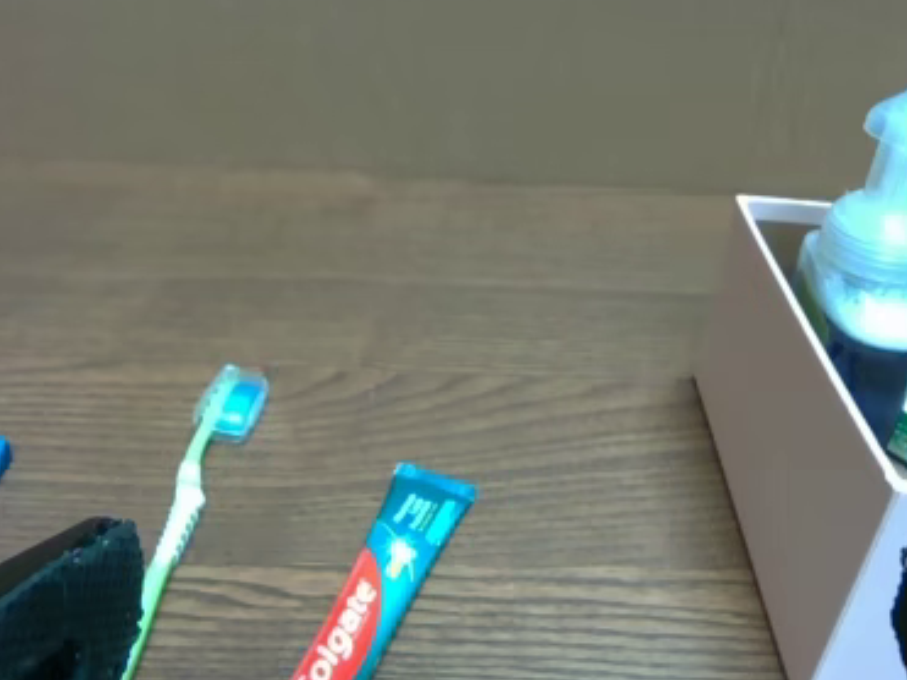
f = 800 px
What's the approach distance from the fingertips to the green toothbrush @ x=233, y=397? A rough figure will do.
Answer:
It's 9 in.
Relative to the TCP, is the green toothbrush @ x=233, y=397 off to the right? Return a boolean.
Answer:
false
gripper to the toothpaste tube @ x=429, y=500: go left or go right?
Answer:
Left, that's it.
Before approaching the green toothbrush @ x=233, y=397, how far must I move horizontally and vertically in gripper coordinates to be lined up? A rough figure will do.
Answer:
Move 5 in left and 5 in down.
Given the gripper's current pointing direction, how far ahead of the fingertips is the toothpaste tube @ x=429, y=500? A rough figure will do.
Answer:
Around 7 in forward.
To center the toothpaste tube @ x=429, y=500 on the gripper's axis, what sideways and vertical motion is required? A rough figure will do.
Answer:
It's 1 in left and 6 in down in the gripper's frame.
